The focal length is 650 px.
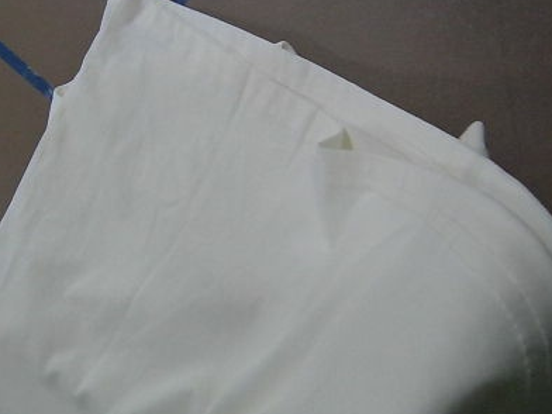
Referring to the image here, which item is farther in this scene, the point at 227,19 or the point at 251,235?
the point at 227,19

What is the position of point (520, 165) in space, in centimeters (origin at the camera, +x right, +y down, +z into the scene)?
(12.5, -2.1, 32.9)

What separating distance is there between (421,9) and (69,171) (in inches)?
10.37

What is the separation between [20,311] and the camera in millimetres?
472

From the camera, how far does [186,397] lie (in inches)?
15.64

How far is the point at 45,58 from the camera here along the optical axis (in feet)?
1.613

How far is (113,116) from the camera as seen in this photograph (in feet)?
1.479

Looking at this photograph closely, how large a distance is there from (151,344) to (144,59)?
0.617 feet

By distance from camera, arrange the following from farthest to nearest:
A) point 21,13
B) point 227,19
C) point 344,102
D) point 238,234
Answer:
point 21,13, point 227,19, point 238,234, point 344,102

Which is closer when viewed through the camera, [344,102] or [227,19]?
[344,102]

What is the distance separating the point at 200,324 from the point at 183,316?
0.013 meters

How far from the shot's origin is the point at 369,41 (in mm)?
373

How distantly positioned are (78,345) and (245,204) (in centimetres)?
15.9

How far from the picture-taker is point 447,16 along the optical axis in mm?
353

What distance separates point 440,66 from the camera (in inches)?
13.90

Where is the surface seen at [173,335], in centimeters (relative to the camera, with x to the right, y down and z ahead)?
(-6.3, 8.0, 40.7)

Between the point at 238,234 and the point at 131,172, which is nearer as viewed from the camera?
the point at 238,234

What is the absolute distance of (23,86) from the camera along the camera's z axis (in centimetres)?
50.1

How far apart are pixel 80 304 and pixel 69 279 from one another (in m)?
0.021

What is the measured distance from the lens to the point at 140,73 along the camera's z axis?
0.443m

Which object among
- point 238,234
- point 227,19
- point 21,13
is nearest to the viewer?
point 238,234

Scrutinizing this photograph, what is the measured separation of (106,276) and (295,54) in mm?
193

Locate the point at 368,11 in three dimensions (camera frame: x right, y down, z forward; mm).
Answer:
(54, -114, 375)
